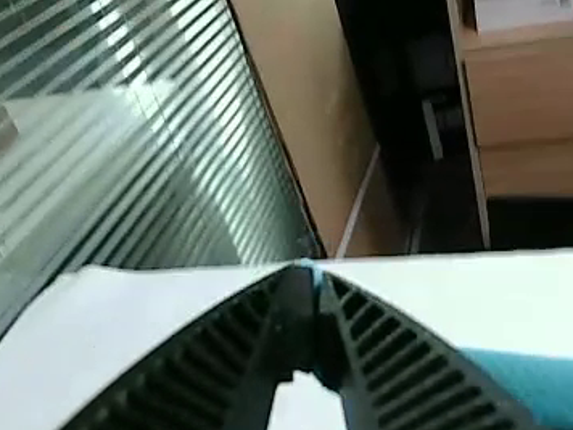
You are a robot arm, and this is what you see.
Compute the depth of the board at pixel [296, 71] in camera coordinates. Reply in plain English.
It's roughly 151.7 cm from the lens.
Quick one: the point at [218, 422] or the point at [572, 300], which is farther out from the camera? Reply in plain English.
The point at [572, 300] lies farther out.
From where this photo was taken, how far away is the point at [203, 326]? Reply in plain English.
Its depth is about 11.1 cm.
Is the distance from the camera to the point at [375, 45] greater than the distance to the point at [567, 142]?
Yep.
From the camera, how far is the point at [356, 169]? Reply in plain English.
Close to 181.1 cm.
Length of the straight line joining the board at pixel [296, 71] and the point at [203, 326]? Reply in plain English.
Looks like 144.2 cm.
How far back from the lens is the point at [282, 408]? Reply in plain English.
I'd say 54.8 cm.
